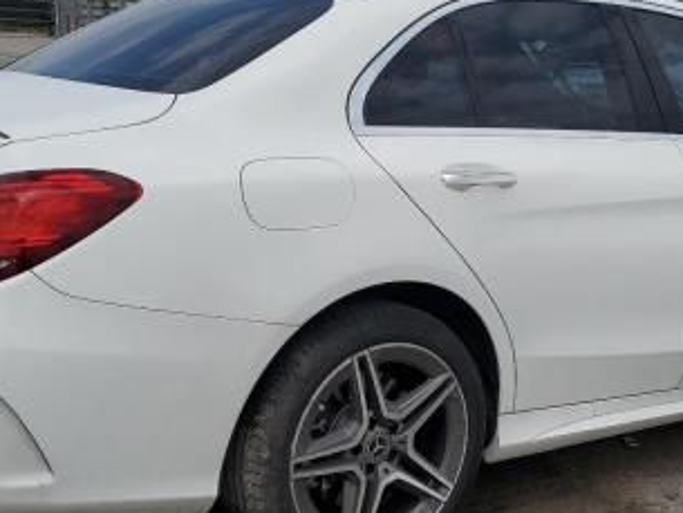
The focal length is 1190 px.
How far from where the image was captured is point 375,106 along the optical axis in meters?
3.00

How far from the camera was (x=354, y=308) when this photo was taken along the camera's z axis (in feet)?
9.48

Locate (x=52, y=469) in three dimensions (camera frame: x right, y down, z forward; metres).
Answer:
(-0.62, 0.46, 2.59)

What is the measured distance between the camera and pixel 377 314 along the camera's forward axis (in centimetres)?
291

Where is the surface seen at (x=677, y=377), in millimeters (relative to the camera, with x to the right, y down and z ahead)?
(1049, 378, 3647)

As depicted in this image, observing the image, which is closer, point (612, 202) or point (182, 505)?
point (182, 505)

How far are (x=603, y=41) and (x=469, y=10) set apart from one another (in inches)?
20.5

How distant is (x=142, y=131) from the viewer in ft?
8.83

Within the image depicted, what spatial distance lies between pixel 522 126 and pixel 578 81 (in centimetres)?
31

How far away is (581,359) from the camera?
336 centimetres

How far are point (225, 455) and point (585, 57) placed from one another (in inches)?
64.2

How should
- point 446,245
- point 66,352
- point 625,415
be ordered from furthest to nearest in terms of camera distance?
point 625,415 > point 446,245 > point 66,352

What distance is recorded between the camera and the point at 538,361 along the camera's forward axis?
3264 mm

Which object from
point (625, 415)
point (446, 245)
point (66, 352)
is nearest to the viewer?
point (66, 352)

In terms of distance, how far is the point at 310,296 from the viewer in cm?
275

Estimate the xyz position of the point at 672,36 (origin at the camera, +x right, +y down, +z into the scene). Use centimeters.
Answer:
(106, -70, 376)

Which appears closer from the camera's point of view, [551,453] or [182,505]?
[182,505]

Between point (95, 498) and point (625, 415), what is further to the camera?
point (625, 415)

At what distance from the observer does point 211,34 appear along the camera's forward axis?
3212 mm

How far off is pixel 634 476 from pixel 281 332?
5.46 feet

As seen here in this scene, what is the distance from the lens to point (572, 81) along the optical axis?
3.45 meters

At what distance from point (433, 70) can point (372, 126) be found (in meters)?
0.31

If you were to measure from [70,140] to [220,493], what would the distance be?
0.90 meters
